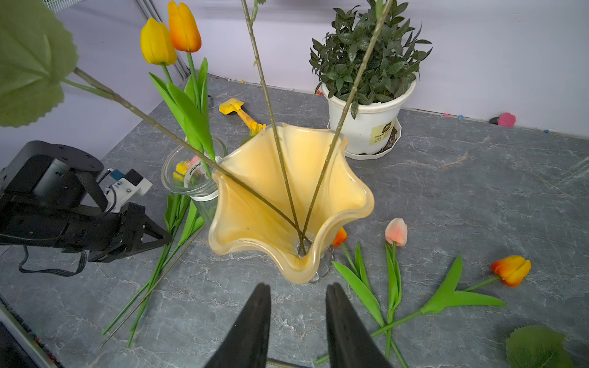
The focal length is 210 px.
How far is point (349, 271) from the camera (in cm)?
32.3
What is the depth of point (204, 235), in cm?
41.9
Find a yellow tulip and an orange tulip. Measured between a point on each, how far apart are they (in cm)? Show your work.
Yellow tulip: pixel (158, 41), depth: about 23.3 cm
Orange tulip: pixel (184, 27), depth: about 22.5 cm
Difference in the image plane: about 3.5 cm
Depth difference = 23.3 - 22.5 = 0.8 cm
Total distance = sqrt(difference in the image plane^2 + depth difference^2) = sqrt(3.5^2 + 0.8^2) = 3.6 cm
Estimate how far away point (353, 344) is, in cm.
6.1
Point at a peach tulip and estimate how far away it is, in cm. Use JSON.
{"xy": [396, 231], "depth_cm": 34.2}
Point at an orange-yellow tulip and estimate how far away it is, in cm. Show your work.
Location: (511, 270)
Opposite edges: (500, 279), (524, 258)
Span in the image = sqrt((524 - 500)^2 + (279 - 258)^2) = 32 px
Real span: about 4.4 cm
Distance from the camera = focal length * real span / span in the image = 210 * 4.4 / 32 = 28.9 cm
